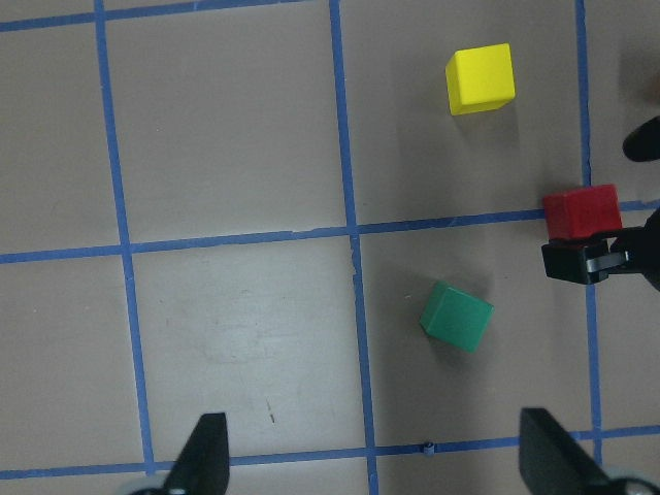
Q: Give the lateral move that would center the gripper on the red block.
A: Right 0.211 metres
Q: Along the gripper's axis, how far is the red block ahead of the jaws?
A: Roughly 0.288 metres
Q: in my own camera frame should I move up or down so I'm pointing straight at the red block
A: Up
